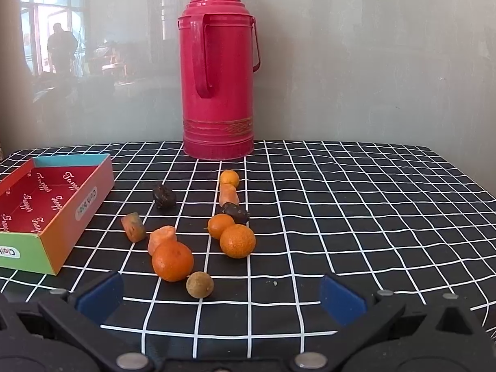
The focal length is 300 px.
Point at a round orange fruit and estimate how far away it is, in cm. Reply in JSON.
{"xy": [217, 225], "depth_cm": 34.8}
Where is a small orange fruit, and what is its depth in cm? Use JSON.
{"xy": [238, 241], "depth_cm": 31.7}
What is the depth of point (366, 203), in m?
0.429
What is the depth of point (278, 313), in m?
0.257
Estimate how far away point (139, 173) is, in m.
0.536
